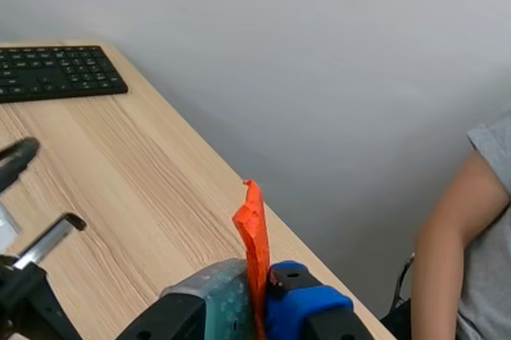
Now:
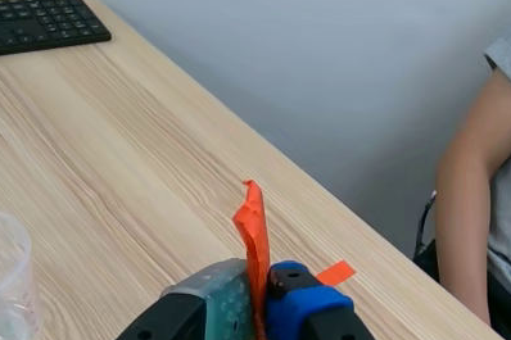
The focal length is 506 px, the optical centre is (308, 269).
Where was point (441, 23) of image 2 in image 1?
[431, 102]
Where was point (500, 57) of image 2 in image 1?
[480, 141]
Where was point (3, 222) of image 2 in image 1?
hidden
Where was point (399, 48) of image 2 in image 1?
[392, 119]
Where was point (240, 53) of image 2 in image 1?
[245, 109]
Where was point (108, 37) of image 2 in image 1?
[125, 90]
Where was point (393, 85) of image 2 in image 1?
[383, 151]
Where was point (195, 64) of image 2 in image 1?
[202, 115]
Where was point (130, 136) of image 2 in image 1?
[139, 190]
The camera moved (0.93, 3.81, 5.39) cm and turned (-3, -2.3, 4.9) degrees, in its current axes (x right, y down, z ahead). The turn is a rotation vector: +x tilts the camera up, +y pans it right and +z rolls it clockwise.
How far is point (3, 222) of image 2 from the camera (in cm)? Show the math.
Same point in image 1: hidden, so can't triangulate
Depth by eye ≈ 34.6 cm
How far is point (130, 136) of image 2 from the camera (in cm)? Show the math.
Same point in image 1: (139, 190)
Lens distortion: small
Without the rotation = (139, 190) rotated by (3, 2.3, -4.9) degrees = (153, 178)
Disparity in y = 178 − 136 = 42 px
Pixels from centre = 178 − 269 = -91 px
Depth = (focal length × move down − pixels from centre × move ahead) / disparity = (506 × 3.81 − (-91) × 5.39) / 42 = (1927.86 − (-490.49)) / 42 = 2418.35 / 42 = 57.6 cm
